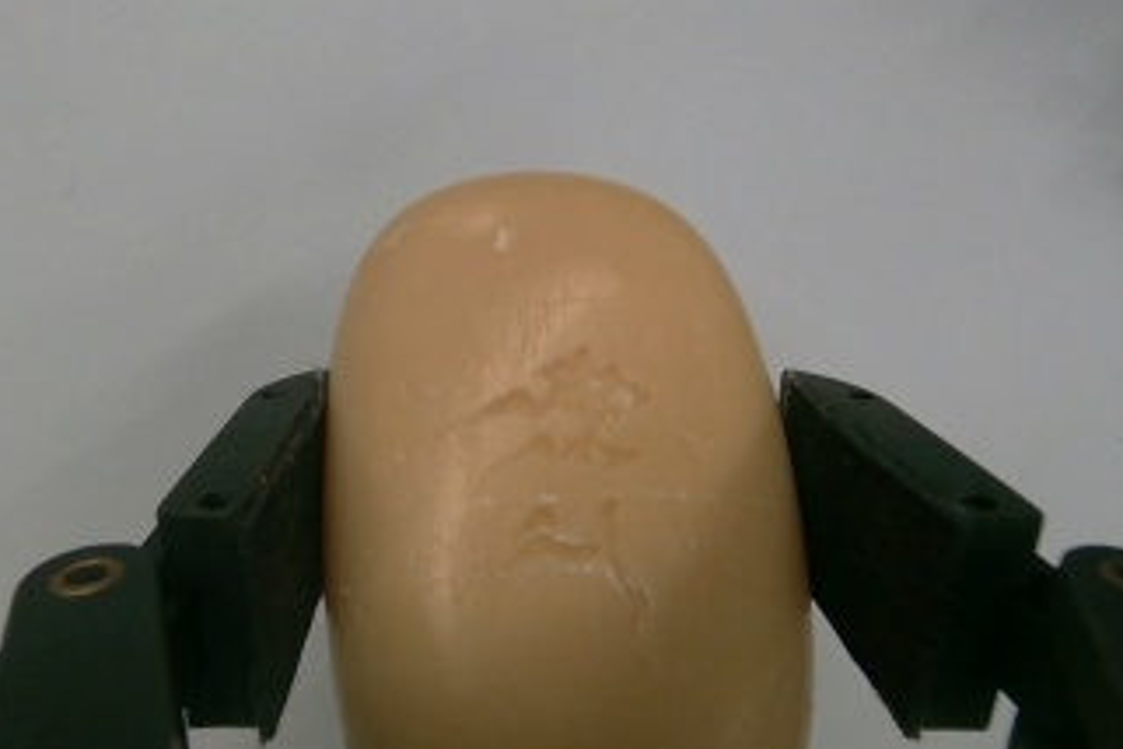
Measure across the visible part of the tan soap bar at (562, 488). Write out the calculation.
True size: about 5.3 cm
Edges: (327, 488), (792, 488)
Size in pixels = 792 - 327 = 465 px
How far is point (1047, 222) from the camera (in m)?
0.189
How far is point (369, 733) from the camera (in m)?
0.077
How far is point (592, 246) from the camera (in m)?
0.090
